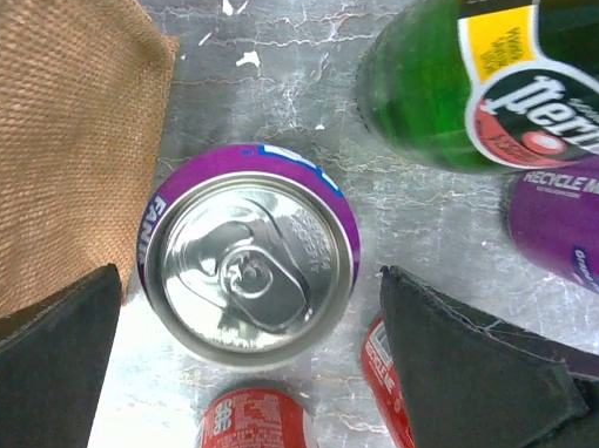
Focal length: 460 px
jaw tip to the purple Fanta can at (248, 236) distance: 16 millimetres.
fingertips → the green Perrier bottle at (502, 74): 91 millimetres.
